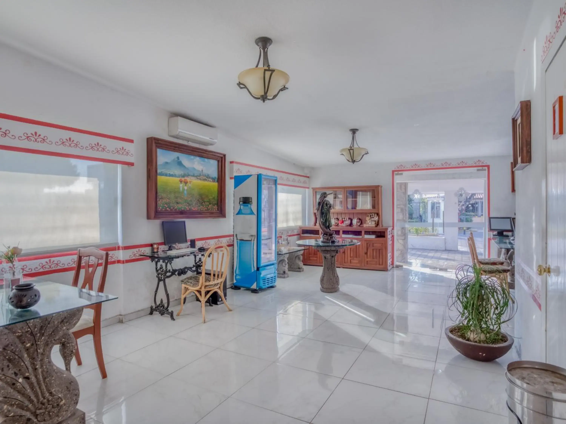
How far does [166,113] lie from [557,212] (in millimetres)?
4463

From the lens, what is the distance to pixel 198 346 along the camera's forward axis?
11.0 ft

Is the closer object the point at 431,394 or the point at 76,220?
the point at 431,394

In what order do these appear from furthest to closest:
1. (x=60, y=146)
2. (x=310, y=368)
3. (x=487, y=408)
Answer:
1. (x=60, y=146)
2. (x=310, y=368)
3. (x=487, y=408)

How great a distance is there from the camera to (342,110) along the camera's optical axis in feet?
14.8

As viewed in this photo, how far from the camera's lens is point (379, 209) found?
820 cm

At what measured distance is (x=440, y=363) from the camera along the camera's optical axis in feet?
9.70

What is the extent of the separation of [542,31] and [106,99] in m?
4.12

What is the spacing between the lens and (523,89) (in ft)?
8.66

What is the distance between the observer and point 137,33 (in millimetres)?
2701

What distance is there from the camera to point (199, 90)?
388 cm

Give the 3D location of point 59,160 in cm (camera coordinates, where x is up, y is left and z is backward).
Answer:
(56, 244, -358)

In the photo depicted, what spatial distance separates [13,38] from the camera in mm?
2906

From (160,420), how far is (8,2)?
10.3 ft

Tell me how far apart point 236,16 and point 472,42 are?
77.4 inches

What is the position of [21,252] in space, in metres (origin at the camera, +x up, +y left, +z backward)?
(-0.36, 2.28, -2.86)

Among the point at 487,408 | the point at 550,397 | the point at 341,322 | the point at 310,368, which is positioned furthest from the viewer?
the point at 341,322

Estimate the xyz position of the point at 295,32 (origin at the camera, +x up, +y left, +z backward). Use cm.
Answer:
(144, -10, -264)

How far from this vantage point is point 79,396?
233cm

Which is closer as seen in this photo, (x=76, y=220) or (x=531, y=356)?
(x=531, y=356)

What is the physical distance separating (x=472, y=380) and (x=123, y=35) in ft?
13.2

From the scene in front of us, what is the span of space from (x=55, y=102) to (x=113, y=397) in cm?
289

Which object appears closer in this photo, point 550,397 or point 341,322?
point 550,397
